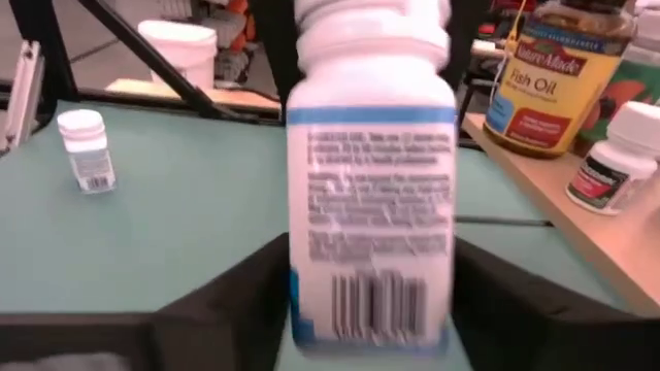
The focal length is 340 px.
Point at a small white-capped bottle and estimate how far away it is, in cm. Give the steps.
Location: (85, 149)
Edges: (76, 109), (101, 192)
Span in the image = √((101 - 76)² + (192 - 109)²) = 87 px
True span ≈ 9.3 cm
Distance from the camera = focal length × true span / span in the image = 340 × 9.3 / 87 = 36.3 cm
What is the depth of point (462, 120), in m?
0.351
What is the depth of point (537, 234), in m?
0.439
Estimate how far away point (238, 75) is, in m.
2.746
